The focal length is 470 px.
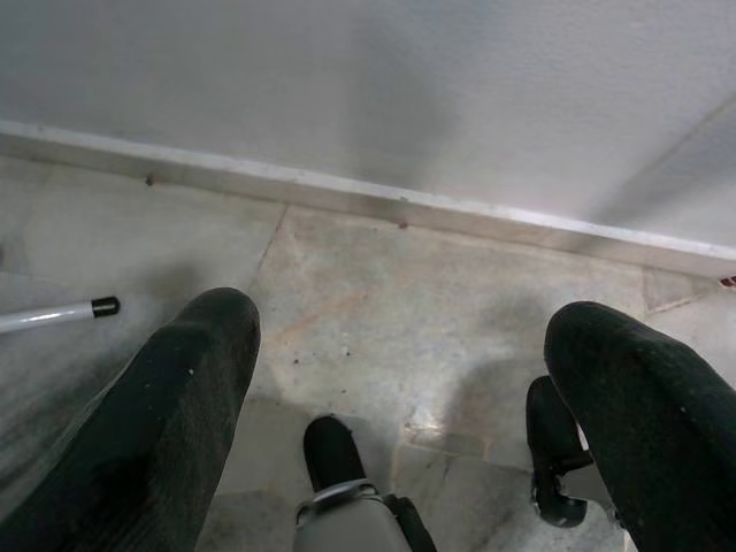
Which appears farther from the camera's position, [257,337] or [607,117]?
[607,117]

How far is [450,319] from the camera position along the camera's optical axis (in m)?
0.694

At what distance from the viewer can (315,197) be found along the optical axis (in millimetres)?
676

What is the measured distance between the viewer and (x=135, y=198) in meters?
0.700

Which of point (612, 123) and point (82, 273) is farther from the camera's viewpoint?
point (82, 273)

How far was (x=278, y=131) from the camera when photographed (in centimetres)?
53.8

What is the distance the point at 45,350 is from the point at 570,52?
741 millimetres

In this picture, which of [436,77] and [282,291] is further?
[282,291]

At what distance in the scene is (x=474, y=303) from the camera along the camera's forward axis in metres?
0.700

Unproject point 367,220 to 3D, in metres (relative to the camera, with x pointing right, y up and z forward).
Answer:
(-0.012, 0.085, 0.716)

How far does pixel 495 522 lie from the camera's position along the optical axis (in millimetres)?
638

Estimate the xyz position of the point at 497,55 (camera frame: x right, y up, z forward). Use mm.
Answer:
(97, 175, 368)

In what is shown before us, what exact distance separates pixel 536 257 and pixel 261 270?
1.366 ft

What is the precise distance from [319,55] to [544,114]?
209mm

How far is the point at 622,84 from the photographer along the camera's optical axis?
1.231 ft

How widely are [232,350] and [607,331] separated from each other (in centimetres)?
6.8

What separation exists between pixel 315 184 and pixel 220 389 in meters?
0.580

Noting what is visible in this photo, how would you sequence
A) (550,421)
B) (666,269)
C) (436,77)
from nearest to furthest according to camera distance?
(436,77) → (550,421) → (666,269)

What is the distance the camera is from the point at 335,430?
0.639 meters

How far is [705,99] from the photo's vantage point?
0.376m

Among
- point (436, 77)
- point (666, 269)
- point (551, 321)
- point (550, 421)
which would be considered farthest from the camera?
point (666, 269)

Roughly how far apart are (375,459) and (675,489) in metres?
0.633

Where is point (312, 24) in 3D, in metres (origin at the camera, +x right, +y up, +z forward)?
(-0.050, 0.198, 0.366)
